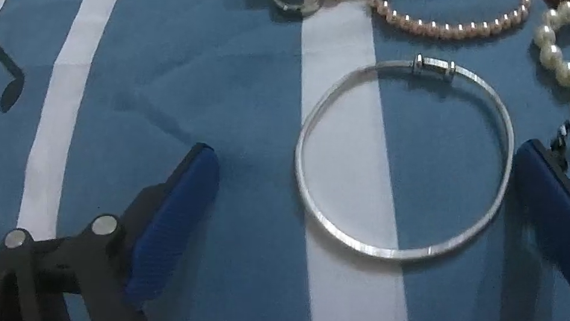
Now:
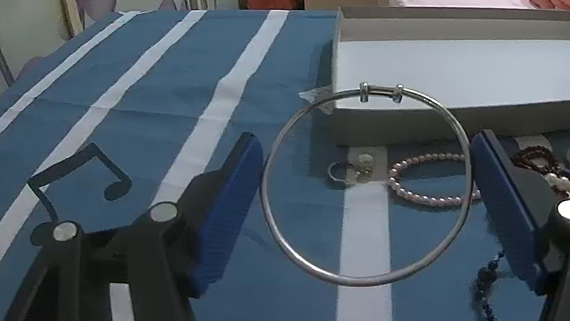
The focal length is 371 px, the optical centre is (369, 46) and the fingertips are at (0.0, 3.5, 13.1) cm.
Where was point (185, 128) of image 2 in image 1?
out of view
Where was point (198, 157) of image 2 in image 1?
[98, 13]
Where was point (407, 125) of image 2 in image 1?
out of view
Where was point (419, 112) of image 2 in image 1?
out of view
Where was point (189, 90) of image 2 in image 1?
out of view
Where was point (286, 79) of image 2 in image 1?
out of view
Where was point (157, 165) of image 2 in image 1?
[53, 40]
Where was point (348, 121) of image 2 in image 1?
out of view
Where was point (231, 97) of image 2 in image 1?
out of view
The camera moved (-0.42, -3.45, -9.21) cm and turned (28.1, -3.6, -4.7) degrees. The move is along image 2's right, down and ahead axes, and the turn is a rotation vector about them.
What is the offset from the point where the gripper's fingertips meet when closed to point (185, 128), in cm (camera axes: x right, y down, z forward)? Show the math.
Match in image 1: out of view, so can't triangulate
Depth ≈ 27.7 cm
Right of the camera ≈ -15.4 cm
Down from the camera ≈ 6.9 cm
Offset = (right, down, depth) - fingertips = (-15.4, 6.9, 27.7) - (0.0, 3.5, 13.1) = (-15.4, 3.4, 14.6) cm
Would the fingertips close on that exact spot? no
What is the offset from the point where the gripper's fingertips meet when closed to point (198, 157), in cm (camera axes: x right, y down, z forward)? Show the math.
Match in image 1: (98, 13)
Lens distortion: too large to triangulate
Depth ≈ 24.7 cm
Right of the camera ≈ -12.8 cm
Down from the camera ≈ 8.3 cm
Offset = (right, down, depth) - fingertips = (-12.8, 8.3, 24.7) - (0.0, 3.5, 13.1) = (-12.8, 4.8, 11.6) cm
Would the fingertips close on that exact spot? no
